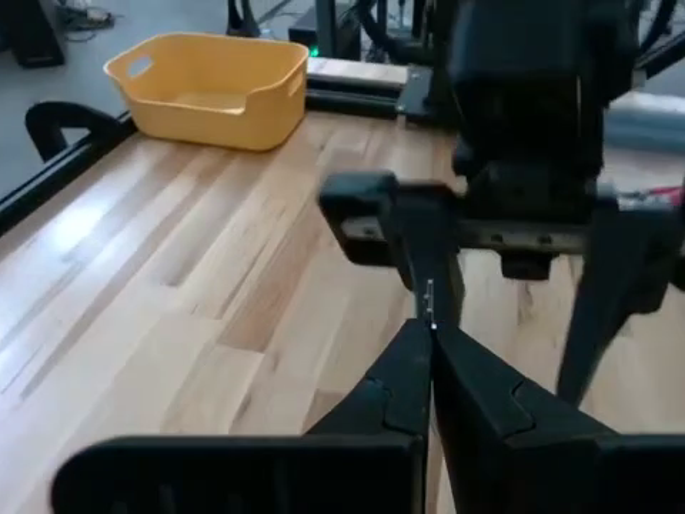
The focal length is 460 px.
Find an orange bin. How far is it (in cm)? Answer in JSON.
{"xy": [211, 87], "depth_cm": 61.8}
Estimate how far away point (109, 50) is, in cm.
312.2
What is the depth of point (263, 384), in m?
0.309
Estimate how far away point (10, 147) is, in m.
2.205
